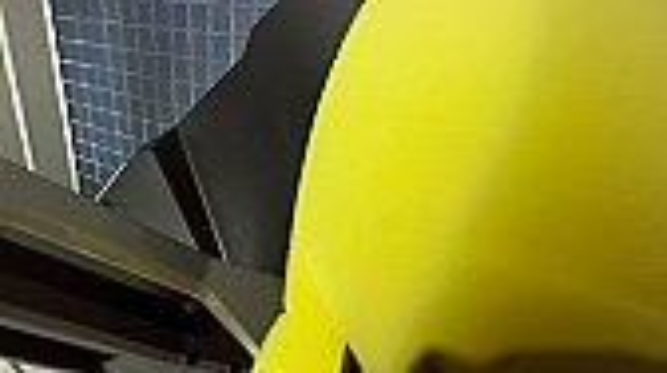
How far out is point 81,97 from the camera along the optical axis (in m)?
0.936

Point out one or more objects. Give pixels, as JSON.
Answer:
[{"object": "sponge", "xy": [498, 168]}]

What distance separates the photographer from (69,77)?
0.932 metres

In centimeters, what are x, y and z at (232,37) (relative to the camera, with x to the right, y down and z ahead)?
(-17.5, -29.1, 66.1)

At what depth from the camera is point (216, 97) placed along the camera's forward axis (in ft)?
1.412

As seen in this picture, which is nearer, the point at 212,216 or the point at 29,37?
the point at 212,216

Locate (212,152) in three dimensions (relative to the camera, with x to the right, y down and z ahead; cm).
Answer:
(-14.3, -4.7, 44.4)

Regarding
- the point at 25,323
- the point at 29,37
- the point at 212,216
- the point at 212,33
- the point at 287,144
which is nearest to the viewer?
the point at 25,323

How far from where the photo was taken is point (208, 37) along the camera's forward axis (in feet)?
2.266

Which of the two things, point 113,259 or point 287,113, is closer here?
point 113,259

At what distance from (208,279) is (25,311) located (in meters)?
0.101

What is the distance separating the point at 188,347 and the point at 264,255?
17.0 centimetres

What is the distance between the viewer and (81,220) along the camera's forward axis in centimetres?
21.5

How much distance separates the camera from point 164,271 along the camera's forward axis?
0.778 ft

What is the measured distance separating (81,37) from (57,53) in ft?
0.417

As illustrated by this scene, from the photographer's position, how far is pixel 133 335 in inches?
8.57

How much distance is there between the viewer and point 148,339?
223mm

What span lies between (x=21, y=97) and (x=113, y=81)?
0.257 metres
